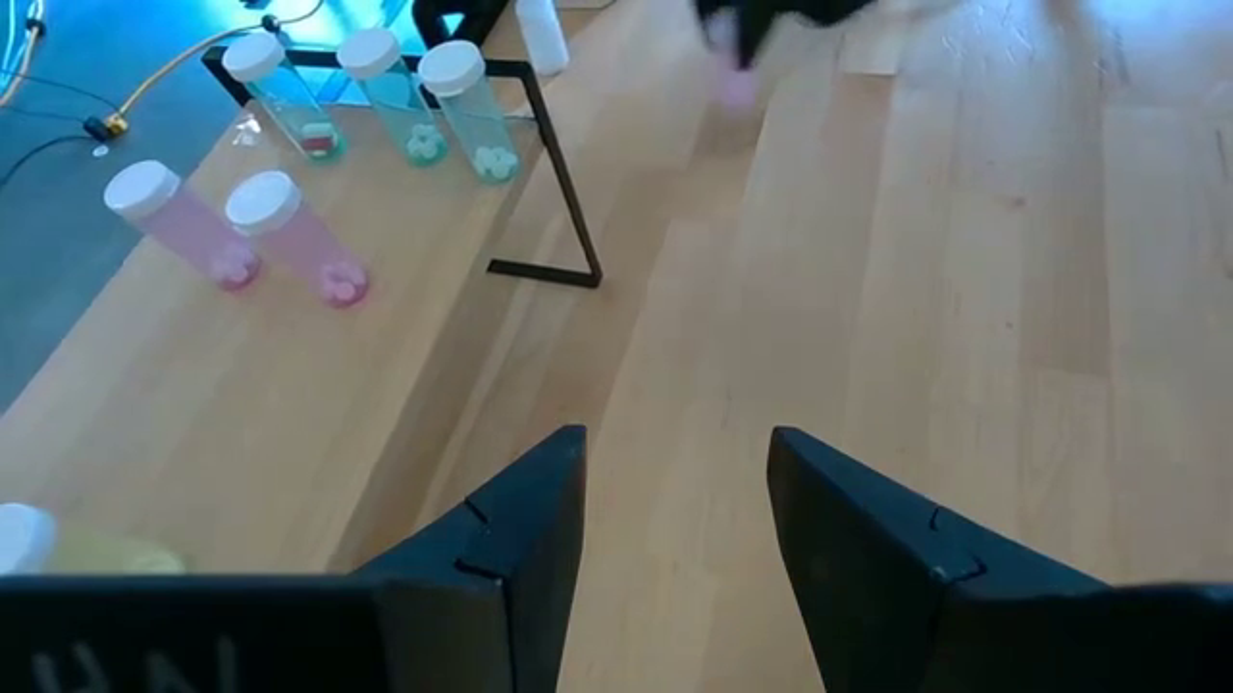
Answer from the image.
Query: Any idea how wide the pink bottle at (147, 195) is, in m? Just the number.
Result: 0.025
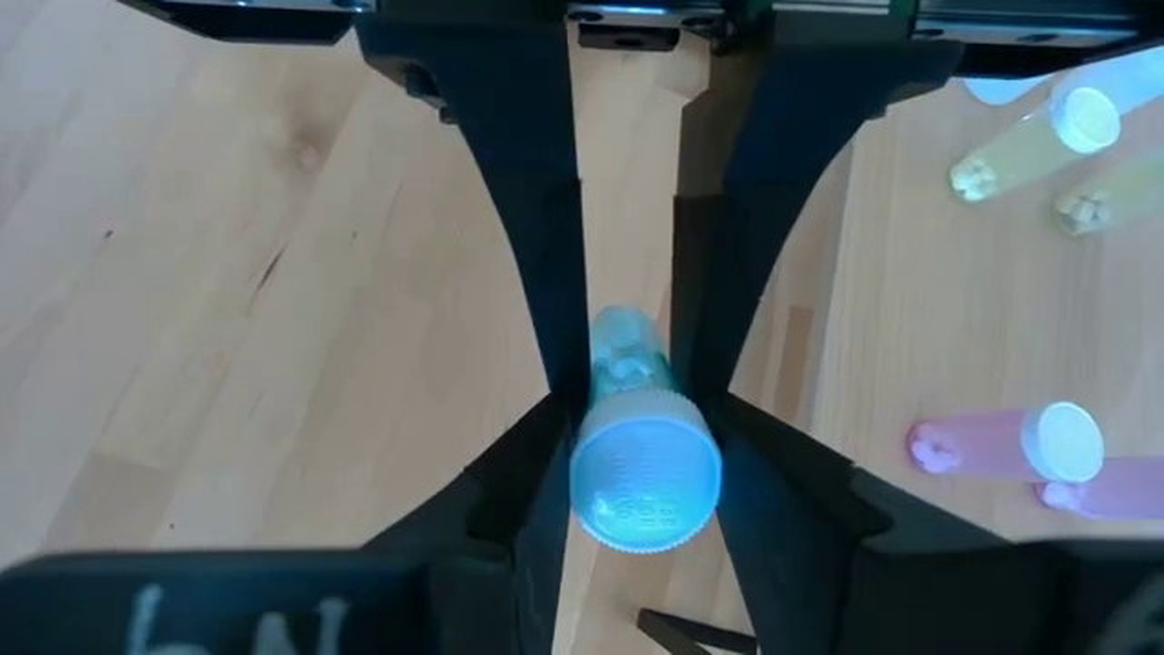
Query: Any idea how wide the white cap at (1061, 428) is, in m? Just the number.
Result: 0.026
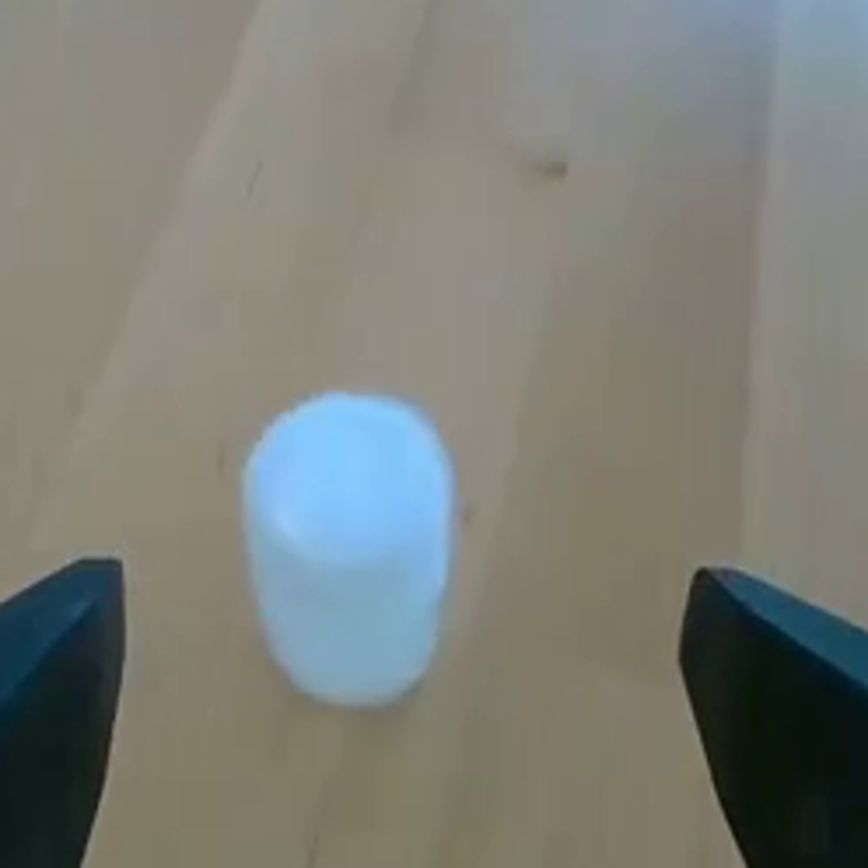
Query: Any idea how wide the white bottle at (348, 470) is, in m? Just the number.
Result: 0.031
